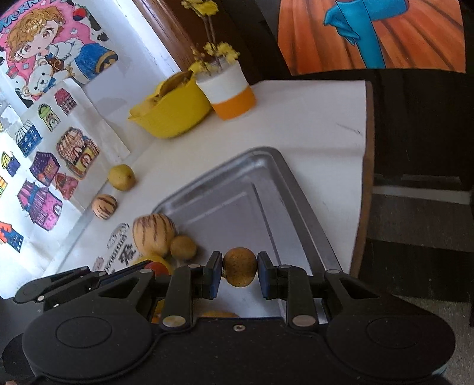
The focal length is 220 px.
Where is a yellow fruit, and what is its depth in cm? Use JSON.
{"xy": [239, 259], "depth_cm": 12.8}
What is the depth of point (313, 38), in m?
0.48
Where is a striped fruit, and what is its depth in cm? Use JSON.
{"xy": [104, 205], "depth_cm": 37.5}
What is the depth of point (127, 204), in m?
0.39
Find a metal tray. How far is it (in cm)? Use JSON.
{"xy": [251, 202], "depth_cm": 24.1}
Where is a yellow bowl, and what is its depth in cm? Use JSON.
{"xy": [166, 116], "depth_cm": 39.0}
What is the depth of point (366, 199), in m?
0.18
